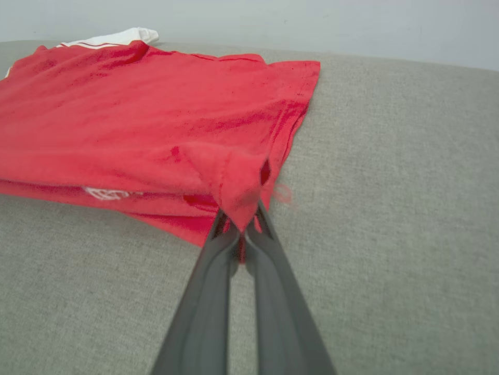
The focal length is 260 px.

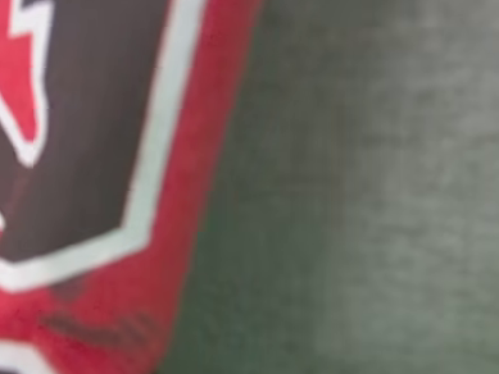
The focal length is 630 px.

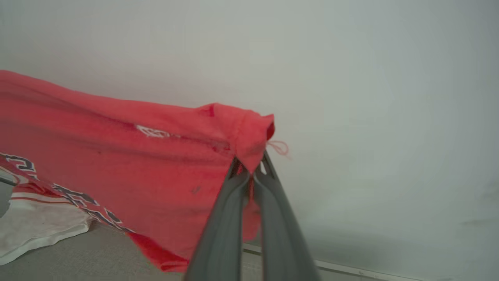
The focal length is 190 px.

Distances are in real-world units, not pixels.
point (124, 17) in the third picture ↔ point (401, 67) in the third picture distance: 0.30m
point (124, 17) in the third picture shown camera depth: 0.20m
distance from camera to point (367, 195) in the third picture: 0.31m
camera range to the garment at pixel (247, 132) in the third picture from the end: 0.24m
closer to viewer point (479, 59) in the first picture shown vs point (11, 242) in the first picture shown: point (11, 242) in the first picture shown
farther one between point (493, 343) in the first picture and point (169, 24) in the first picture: point (169, 24) in the first picture
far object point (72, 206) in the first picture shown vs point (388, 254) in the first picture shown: point (72, 206) in the first picture shown
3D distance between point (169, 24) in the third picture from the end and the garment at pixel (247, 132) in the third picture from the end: 0.46m
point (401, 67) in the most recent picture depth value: 0.19m
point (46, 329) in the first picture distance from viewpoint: 0.16m
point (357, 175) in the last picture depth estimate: 0.28m
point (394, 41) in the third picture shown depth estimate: 0.18m
